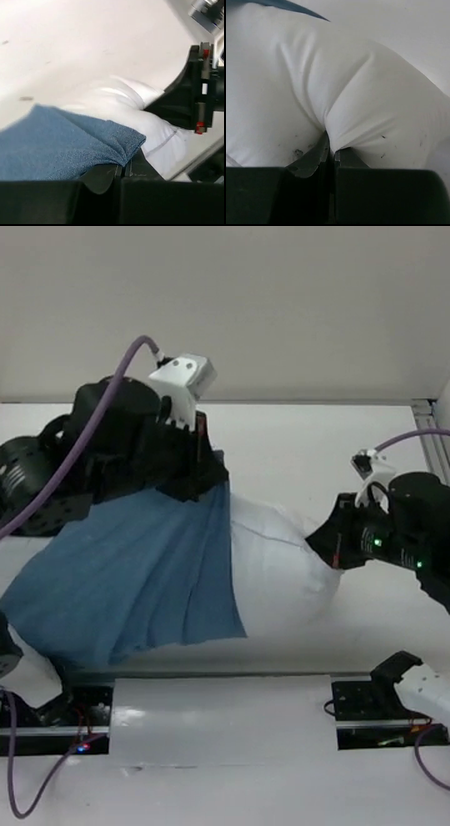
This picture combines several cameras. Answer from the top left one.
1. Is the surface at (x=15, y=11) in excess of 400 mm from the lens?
yes
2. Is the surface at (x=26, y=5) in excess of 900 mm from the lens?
no
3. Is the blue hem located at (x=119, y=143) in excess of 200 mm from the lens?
no
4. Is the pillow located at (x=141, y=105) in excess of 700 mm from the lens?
no
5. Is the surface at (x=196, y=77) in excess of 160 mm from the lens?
yes
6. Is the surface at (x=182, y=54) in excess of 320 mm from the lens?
yes
